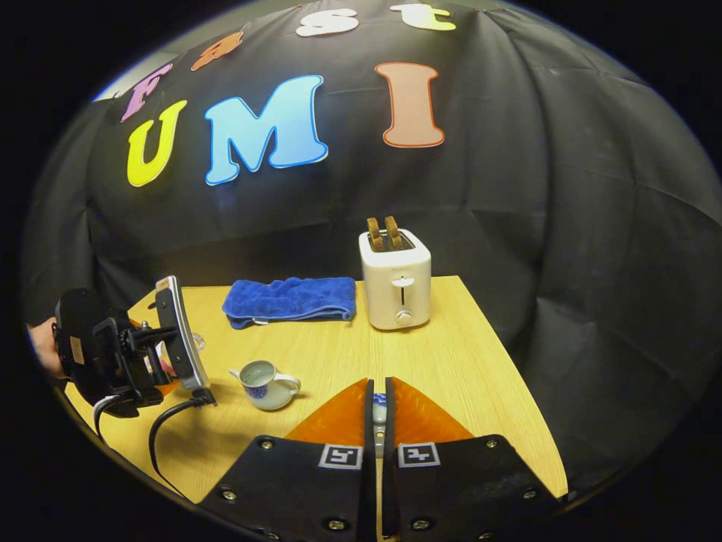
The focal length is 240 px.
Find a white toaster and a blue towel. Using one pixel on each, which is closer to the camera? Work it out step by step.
White toaster: pixel (394, 268), depth ~ 39.7 cm
Blue towel: pixel (294, 298), depth ~ 53.6 cm
Comparison: 39.7 < 53.6
Answer: white toaster
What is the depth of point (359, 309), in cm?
54.7
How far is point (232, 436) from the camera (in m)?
0.221
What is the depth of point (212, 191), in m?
0.518
